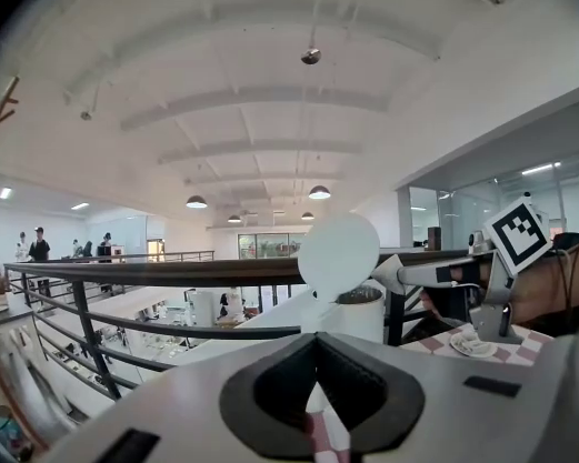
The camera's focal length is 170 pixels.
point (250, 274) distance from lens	0.5 m
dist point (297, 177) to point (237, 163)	1.9 m
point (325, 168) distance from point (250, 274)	5.2 m
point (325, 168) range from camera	5.1 m
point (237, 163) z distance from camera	4.8 m
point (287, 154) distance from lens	4.5 m
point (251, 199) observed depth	6.1 m
